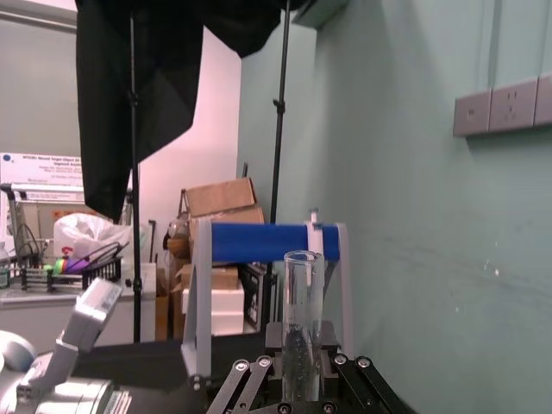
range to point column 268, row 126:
82.9 in
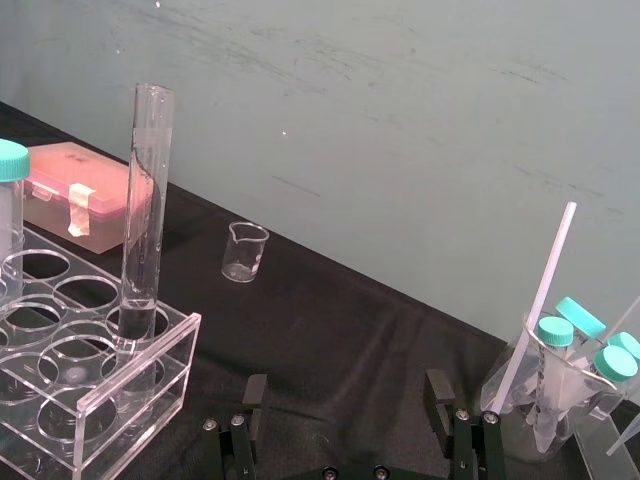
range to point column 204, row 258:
16.0 in
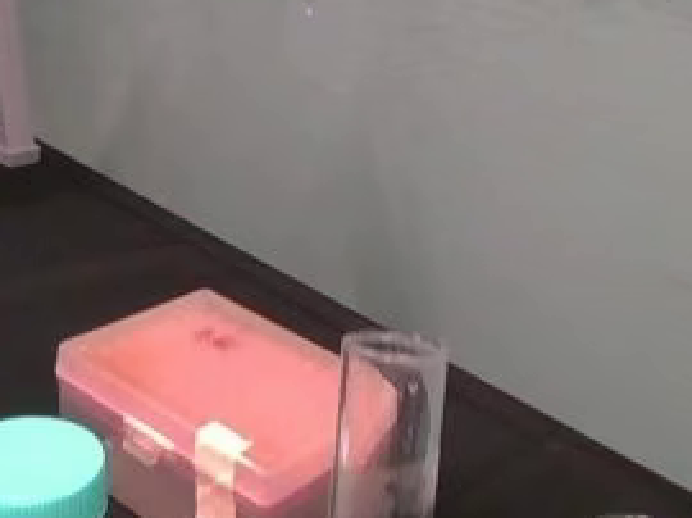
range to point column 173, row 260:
23.7 in
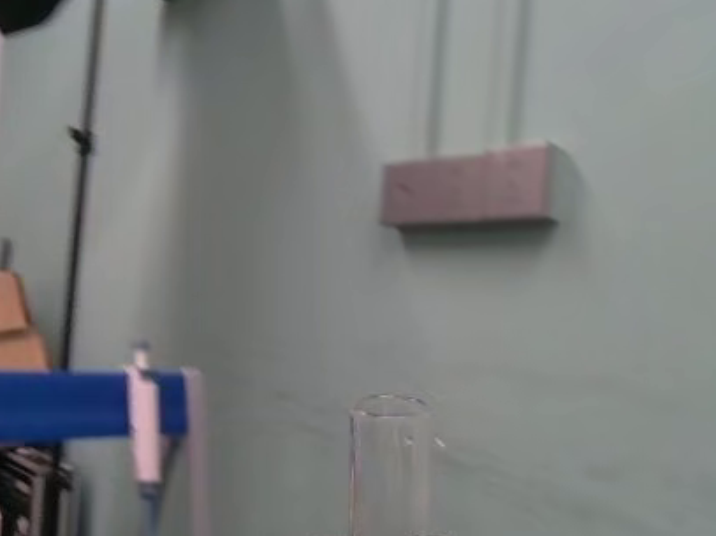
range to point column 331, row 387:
42.7 in
